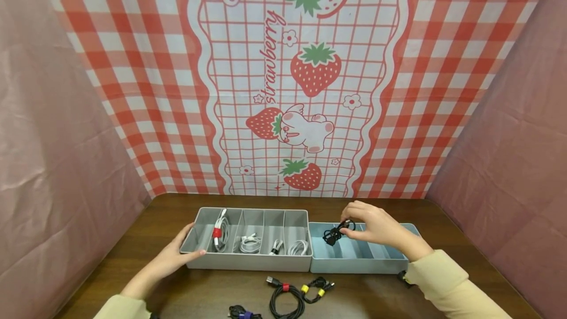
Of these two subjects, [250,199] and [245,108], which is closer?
[245,108]

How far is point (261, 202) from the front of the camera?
0.775 meters

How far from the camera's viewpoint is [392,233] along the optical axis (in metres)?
0.397

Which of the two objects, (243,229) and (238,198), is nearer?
(243,229)

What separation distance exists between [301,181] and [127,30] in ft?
2.072

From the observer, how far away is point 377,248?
0.582 metres

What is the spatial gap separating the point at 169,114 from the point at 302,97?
362 mm

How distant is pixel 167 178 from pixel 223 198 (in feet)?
0.683

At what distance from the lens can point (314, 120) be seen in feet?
2.003

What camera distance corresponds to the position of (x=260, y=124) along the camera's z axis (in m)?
0.607

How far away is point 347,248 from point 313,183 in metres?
0.249

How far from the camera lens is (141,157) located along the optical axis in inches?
25.82

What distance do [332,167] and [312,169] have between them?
6.6cm

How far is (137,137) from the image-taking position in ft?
2.052

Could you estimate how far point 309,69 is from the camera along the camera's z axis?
529mm

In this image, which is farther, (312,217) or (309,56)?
(312,217)

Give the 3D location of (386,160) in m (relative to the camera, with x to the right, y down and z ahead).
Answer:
(0.342, 0.005, 0.678)

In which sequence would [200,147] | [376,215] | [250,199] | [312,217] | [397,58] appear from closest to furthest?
[376,215] → [397,58] → [200,147] → [312,217] → [250,199]

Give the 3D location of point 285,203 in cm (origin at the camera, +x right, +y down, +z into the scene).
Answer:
(2.3, 17.6, 76.6)

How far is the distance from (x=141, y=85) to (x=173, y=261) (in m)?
0.468

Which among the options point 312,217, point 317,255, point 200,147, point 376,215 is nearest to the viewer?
point 376,215

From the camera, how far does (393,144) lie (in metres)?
0.643

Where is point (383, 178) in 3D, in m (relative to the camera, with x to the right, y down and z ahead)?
(0.355, 0.073, 0.726)
